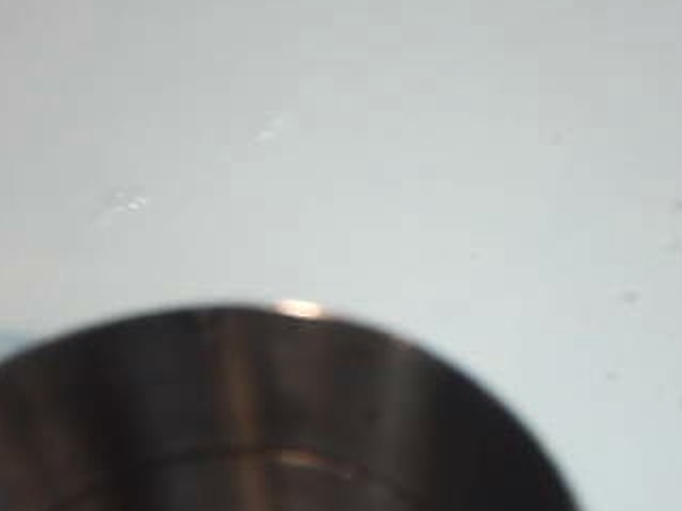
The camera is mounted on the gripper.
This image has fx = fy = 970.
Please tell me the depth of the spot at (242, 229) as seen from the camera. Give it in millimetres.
259
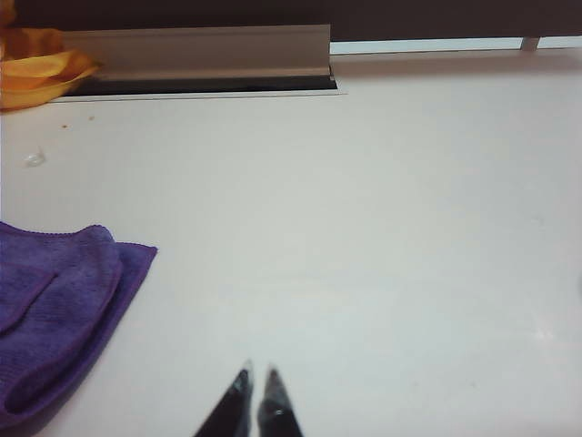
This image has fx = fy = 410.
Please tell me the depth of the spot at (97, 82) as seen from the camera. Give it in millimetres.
568
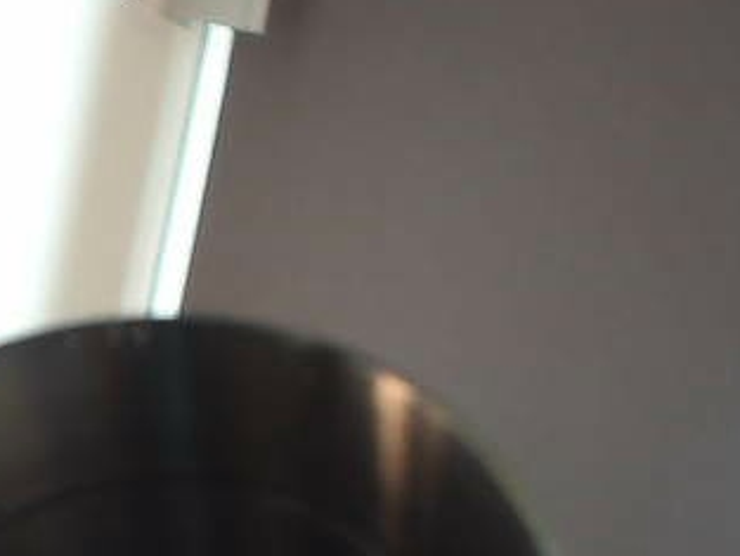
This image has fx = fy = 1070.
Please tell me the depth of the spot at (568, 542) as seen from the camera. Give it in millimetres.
504
